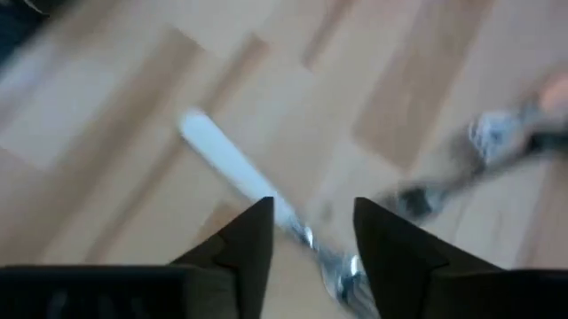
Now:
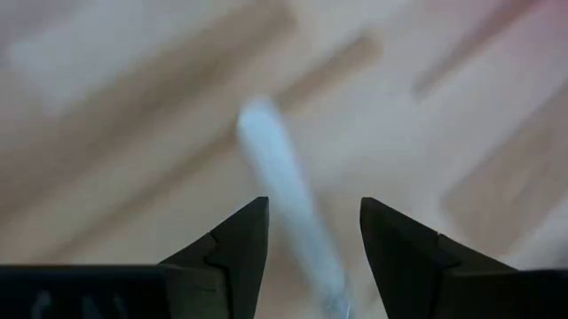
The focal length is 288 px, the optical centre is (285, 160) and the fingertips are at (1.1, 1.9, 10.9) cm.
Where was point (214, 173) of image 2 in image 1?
[179, 172]
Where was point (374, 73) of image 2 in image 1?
[268, 62]
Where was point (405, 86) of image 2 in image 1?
[295, 60]
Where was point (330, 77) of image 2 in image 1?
[237, 76]
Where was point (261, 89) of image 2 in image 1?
[189, 102]
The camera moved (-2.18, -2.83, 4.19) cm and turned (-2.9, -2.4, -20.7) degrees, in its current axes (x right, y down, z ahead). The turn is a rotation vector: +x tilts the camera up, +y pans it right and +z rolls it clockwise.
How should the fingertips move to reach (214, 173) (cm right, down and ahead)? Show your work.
Match in image 1: (179, 172)
Lens distortion: small
With the camera's turn undone = (179, 172) rotated by (2.9, 2.4, 20.7) degrees = (197, 122)
Shift in y = 122 - 173 = -51 px
Pixels from centre = 122 - 160 = -38 px
Depth = (focal length * move down - pixels from centre * move ahead) / shift = (288 * (-2.83) - (-38) * 4.19) / (-51) = (-815.04 - (-159.22)) / (-51) = -655.82 / (-51) = 12.9 cm
Right of the camera = (x - centre x) * depth / focal length = (214 - 285) * 12.9 / 288 = -3.2 cm
Down from the camera = (y - centre y) * depth / focal length = (173 - 160) * 12.9 / 288 = 0.6 cm
Offset = (right, down, depth) - fingertips = (-3.2, 0.6, 12.9) - (1.1, 1.9, 10.9) = (-4.3, -1.3, 2.0) cm
Is that point where the fingertips would close? no
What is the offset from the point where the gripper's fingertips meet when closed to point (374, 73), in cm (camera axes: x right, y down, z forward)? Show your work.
Match in image 1: (268, 62)
Lens distortion: small
With the camera's turn undone = (268, 62) rotated by (2.9, 2.4, 20.7) degrees = (319, 48)
Shift in x = 319 - 374 = -55 px
Pixels from centre = 319 - 285 = 34 px
Depth = (focal length * move right - pixels from centre * move ahead) / shift = (288 * (-2.18) - 34 * 4.19) / (-55) = (-627.84 - 142.46) / (-55) = -770.3 / (-55) = 14.0 cm
Right of the camera = (x - centre x) * depth / focal length = (374 - 285) * 14.0 / 288 = 4.3 cm
Down from the camera = (y - centre y) * depth / focal length = (73 - 160) * 14.0 / 288 = -4.2 cm
Offset = (right, down, depth) - fingertips = (4.3, -4.2, 14.0) - (1.1, 1.9, 10.9) = (3.2, -6.1, 3.1) cm
Is that point where the fingertips would close? no
